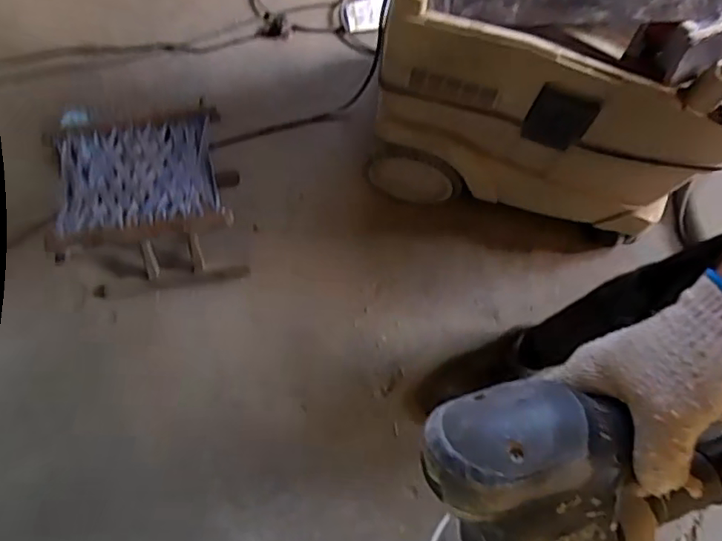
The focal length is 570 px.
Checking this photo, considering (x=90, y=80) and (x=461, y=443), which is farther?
(x=90, y=80)

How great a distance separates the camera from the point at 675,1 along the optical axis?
27.08 inches

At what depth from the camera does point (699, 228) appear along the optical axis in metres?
1.237

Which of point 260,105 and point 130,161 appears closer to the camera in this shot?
point 130,161

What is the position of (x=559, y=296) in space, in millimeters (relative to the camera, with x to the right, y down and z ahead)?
(407, 52, 1170)

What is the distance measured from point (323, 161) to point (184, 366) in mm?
514

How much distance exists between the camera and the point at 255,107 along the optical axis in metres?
1.343

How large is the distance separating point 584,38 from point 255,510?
91.1 cm

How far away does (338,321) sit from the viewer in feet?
3.727

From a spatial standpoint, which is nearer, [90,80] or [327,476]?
[327,476]

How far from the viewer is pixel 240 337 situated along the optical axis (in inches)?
43.17

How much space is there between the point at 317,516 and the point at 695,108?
34.32 inches

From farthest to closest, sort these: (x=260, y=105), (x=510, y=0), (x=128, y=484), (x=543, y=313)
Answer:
1. (x=260, y=105)
2. (x=543, y=313)
3. (x=128, y=484)
4. (x=510, y=0)

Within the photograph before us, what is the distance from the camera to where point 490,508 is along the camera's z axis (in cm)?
28.0

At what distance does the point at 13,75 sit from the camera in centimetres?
138.9

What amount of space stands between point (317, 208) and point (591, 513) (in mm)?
957

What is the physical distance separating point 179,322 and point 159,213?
22.9 cm

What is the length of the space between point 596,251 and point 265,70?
84.7 centimetres

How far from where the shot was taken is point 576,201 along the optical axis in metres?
1.032

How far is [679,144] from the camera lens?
79.7cm

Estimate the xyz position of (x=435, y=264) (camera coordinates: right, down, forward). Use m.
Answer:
(0.154, -0.012, 1.171)

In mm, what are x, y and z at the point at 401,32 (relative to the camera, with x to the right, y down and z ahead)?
(54, -321, 767)

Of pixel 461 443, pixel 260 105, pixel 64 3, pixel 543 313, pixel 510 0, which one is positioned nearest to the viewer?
pixel 461 443
